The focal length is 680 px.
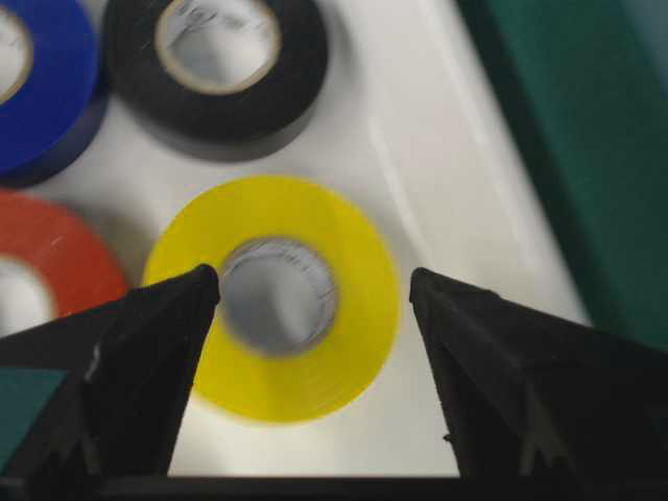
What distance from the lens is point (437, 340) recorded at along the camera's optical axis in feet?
0.449

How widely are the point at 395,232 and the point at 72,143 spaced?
106 mm

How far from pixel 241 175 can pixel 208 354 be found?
65mm

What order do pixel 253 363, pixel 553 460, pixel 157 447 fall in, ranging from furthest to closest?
pixel 253 363 → pixel 157 447 → pixel 553 460

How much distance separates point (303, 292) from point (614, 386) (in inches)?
5.07

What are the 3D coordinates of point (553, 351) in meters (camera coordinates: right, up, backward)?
(0.032, -0.013, -0.096)

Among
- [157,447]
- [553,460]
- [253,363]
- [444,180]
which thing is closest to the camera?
[553,460]

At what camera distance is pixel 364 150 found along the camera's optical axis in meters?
0.232

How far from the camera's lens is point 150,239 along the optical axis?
21.7 centimetres

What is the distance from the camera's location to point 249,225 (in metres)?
0.201

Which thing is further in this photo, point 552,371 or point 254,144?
point 254,144

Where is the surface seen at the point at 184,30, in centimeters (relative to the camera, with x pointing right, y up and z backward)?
(-4.9, 7.7, -22.8)

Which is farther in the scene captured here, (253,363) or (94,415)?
(253,363)

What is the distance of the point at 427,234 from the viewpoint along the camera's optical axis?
0.227m

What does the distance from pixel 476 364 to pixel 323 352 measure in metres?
0.089

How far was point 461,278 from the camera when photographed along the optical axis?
22.1 centimetres

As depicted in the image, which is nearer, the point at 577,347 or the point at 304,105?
the point at 577,347

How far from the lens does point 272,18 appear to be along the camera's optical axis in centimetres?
21.9

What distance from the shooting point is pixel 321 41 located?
21.9 centimetres

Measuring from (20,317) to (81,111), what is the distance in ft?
0.212

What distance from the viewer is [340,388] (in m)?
0.194

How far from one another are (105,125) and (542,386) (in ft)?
0.590

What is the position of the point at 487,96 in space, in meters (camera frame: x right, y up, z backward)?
(0.048, 0.050, -0.208)
